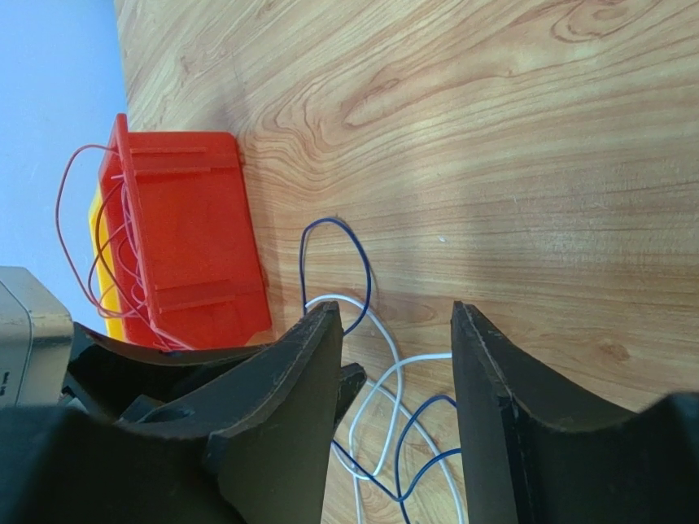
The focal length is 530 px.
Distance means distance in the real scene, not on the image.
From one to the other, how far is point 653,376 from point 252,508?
12.1 centimetres

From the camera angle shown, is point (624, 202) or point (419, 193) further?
point (419, 193)

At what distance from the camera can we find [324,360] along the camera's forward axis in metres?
0.119

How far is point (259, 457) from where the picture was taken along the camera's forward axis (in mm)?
68

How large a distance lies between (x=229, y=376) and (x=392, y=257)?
0.152 meters

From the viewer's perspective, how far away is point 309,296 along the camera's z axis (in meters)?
0.320

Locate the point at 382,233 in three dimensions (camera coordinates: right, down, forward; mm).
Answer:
(16, -13, 246)

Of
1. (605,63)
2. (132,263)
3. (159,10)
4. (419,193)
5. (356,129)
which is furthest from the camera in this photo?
(159,10)

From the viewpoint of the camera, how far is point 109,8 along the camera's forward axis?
76.8 centimetres

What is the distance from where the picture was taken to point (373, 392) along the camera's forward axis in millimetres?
269

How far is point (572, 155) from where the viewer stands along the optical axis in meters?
0.153

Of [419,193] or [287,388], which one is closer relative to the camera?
[287,388]

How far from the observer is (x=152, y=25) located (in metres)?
0.561

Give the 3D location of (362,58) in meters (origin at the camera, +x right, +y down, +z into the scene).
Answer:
(0.007, -0.094, 0.243)

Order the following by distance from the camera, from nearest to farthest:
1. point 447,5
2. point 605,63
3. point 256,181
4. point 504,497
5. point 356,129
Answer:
point 504,497
point 605,63
point 447,5
point 356,129
point 256,181

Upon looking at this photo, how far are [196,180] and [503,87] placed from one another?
0.252m

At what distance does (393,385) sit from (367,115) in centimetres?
12.9

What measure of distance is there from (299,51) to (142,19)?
39.6 centimetres

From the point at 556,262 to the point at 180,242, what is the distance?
263 millimetres

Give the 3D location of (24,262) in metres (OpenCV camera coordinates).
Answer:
(-0.426, 0.000, 0.726)

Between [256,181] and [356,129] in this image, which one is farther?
[256,181]

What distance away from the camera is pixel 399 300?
0.240m

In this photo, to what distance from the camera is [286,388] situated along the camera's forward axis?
87mm
